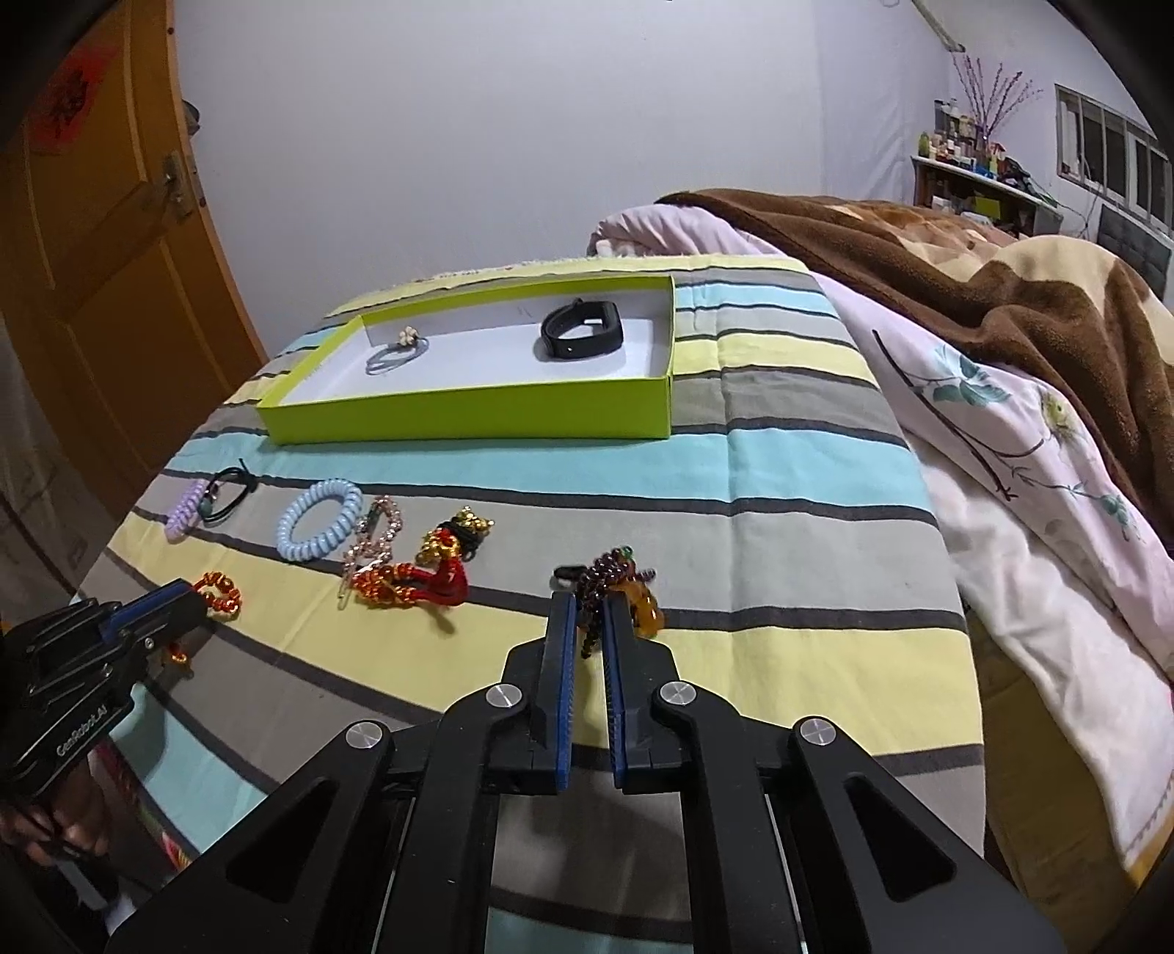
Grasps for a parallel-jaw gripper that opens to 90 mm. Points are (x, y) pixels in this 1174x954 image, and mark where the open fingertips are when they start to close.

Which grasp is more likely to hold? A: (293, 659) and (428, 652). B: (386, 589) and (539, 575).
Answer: B

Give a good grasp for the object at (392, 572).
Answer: [[437, 656], [465, 527]]

